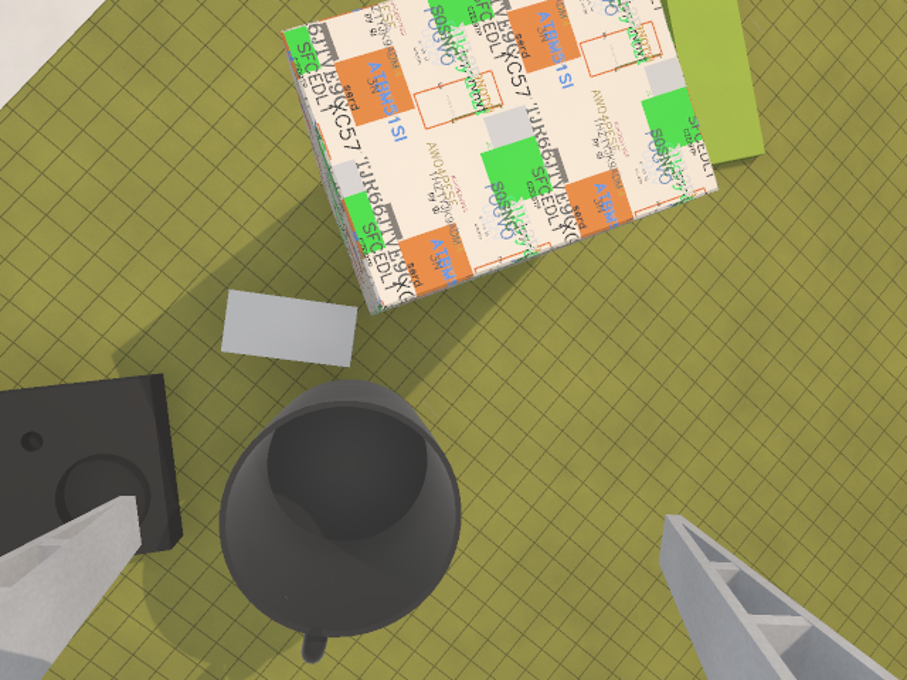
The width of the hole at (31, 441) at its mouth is 1.0 cm.
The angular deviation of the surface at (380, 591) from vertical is 0 deg.
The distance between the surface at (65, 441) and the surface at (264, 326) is 11.4 cm.
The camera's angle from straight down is 9 deg.
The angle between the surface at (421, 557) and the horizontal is 90 deg.
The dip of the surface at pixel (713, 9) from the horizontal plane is 0 deg.
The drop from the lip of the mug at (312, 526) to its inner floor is 10.0 cm.
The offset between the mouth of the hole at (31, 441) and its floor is 0.8 cm.
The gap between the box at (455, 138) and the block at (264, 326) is 0.5 cm.
